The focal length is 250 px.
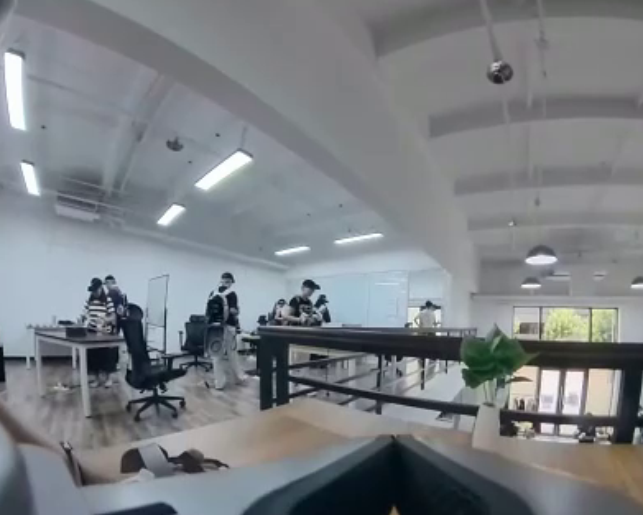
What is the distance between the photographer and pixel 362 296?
5.224 meters

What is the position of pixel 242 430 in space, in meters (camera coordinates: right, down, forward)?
(-0.238, 0.440, 0.579)

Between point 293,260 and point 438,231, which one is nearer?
point 438,231

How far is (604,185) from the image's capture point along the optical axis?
91.87 inches

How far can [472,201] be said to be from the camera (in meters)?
4.138

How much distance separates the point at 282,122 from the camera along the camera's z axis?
147.3 centimetres

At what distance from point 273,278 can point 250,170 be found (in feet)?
10.482

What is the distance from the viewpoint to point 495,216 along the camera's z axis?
4354 millimetres

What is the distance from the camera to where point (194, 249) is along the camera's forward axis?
6077mm

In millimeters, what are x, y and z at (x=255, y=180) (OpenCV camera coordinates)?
(-1257, -1459, 4923)

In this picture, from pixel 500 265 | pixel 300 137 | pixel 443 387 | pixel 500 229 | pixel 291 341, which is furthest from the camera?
pixel 500 265

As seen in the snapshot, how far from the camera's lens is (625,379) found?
0.946 ft

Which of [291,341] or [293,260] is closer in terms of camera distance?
[291,341]

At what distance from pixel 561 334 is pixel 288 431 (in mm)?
6480

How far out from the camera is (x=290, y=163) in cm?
435.0

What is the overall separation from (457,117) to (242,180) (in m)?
3.808

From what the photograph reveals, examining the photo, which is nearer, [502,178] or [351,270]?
[502,178]

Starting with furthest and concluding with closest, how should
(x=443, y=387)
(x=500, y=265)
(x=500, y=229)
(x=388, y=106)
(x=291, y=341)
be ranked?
(x=500, y=265) → (x=500, y=229) → (x=443, y=387) → (x=388, y=106) → (x=291, y=341)

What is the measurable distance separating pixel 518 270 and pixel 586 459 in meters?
6.140

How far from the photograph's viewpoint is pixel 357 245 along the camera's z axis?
5710 millimetres

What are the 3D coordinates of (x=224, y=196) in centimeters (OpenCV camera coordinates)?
(-209.6, -132.8, 559.3)

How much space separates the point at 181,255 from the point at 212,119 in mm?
3355

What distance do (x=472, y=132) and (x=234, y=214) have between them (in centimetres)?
532.0
